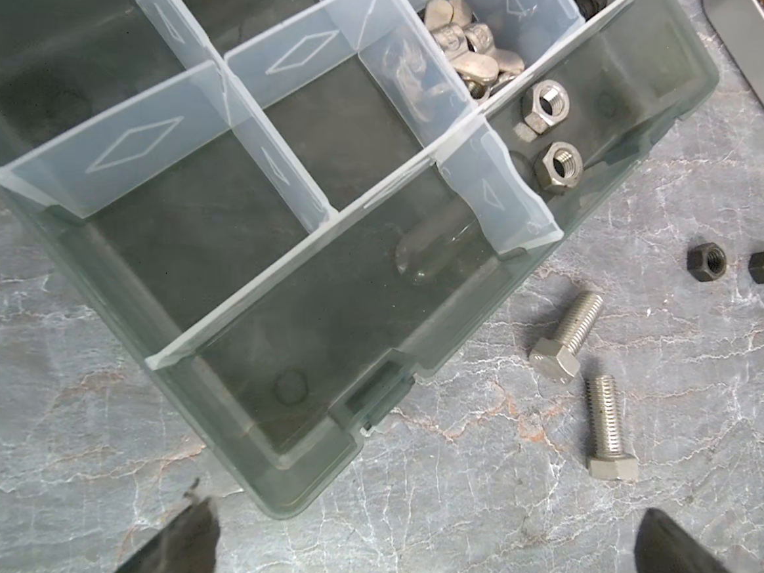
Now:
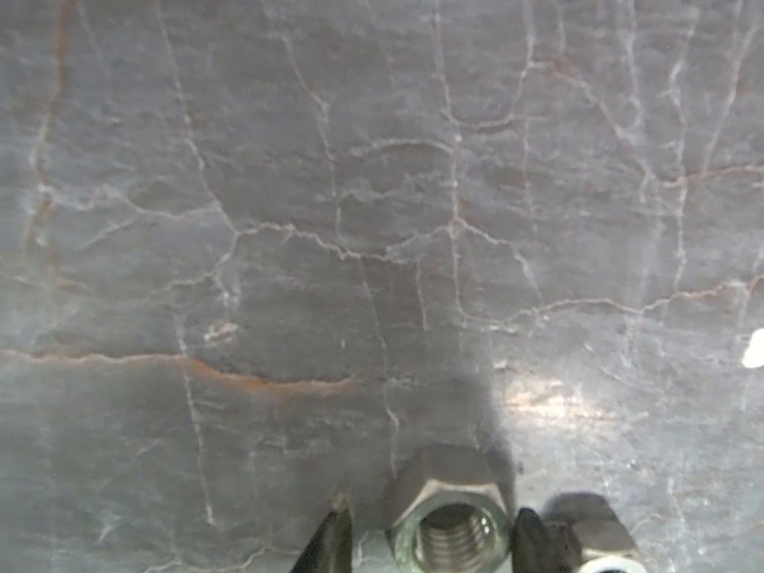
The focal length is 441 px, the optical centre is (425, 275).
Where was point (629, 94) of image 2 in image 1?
[367, 523]
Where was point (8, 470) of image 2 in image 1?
out of view
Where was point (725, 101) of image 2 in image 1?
[407, 517]
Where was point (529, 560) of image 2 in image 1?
on the gripper
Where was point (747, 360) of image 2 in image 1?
out of view
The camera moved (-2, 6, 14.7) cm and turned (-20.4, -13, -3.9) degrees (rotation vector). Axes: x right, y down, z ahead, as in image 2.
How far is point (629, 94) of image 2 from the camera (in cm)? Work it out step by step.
Same point in image 1: (367, 523)
Lens distortion: small, but non-square pixels can throw off triangulation
Depth: about 8.2 cm
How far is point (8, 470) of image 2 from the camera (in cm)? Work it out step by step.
Same point in image 1: out of view, so can't triangulate
Depth: about 8.7 cm
